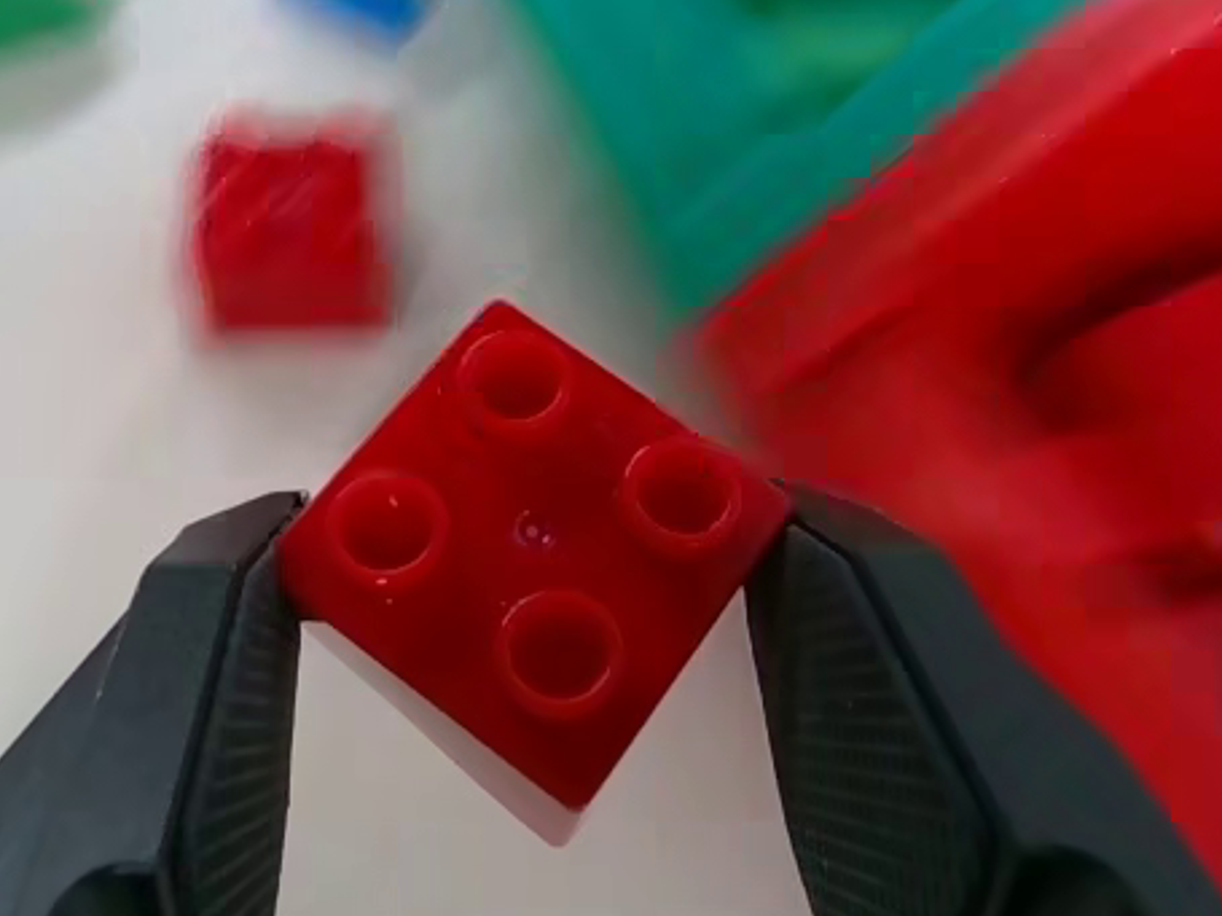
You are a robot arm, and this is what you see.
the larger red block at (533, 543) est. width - 3.2 centimetres
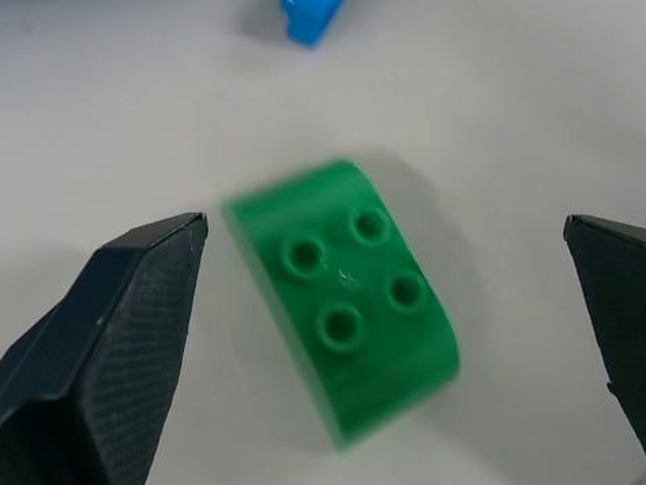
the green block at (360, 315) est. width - 3.6 centimetres
